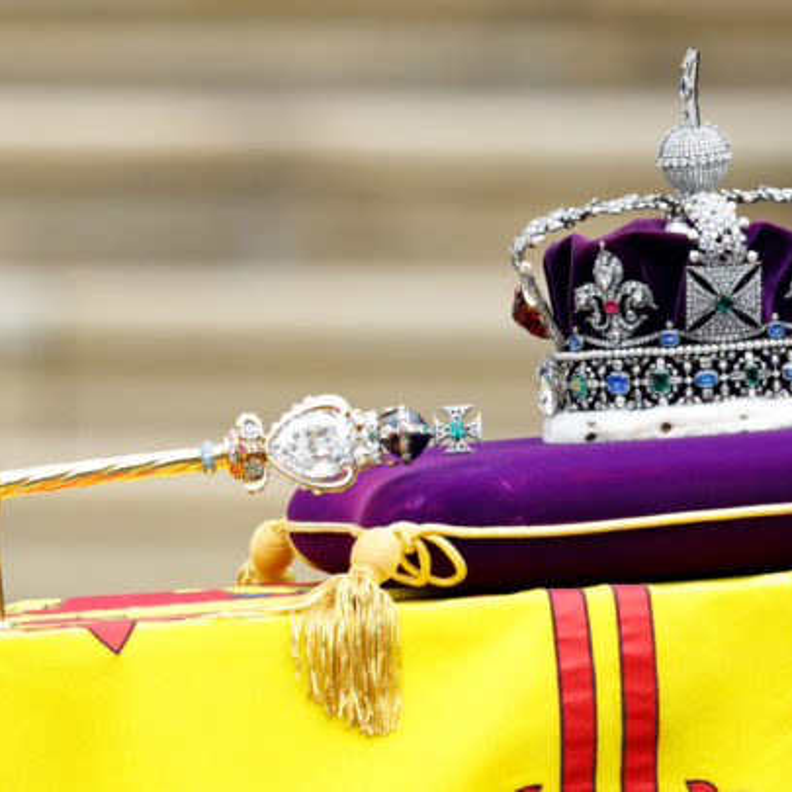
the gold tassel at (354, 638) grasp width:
0.07 m.
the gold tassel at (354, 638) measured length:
0.12 m.
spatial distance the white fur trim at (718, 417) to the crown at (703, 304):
0.08 m.
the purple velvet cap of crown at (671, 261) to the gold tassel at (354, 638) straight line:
0.38 m.
